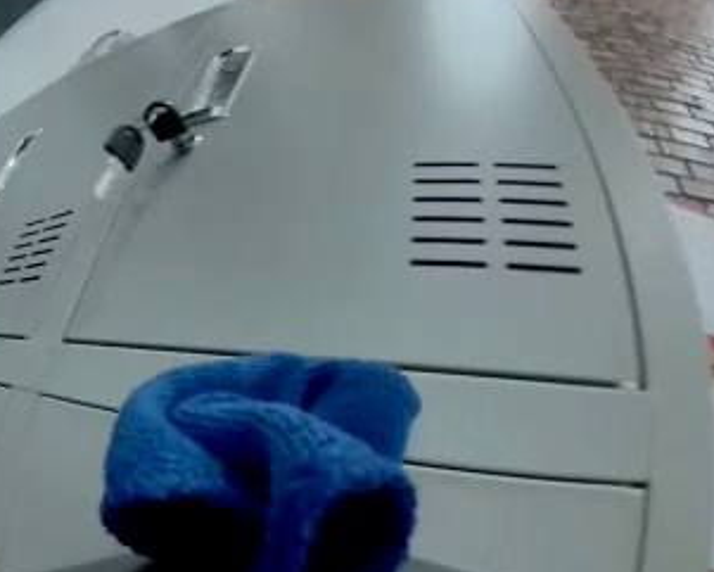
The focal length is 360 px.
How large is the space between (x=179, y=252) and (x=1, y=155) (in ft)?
1.480

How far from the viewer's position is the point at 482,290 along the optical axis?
13.3 centimetres

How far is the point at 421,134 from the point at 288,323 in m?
0.118

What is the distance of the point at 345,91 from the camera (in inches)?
8.42

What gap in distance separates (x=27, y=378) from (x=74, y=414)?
5.3cm

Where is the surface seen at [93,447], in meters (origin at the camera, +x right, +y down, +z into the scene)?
(-0.111, 0.067, 0.115)

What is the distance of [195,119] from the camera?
0.229 m

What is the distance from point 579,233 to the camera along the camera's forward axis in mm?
141

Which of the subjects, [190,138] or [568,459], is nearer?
[568,459]

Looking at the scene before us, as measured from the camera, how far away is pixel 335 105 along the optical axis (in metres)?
0.207

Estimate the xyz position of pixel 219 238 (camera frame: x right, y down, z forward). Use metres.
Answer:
(-0.065, -0.024, 0.165)

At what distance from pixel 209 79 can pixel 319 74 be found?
0.328 feet

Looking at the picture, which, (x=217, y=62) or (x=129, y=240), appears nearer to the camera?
(x=129, y=240)

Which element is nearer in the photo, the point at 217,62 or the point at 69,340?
the point at 69,340

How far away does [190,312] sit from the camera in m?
0.145

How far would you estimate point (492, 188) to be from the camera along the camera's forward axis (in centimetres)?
15.8

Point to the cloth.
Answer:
[259, 464]

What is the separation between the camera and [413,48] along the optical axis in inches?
9.10
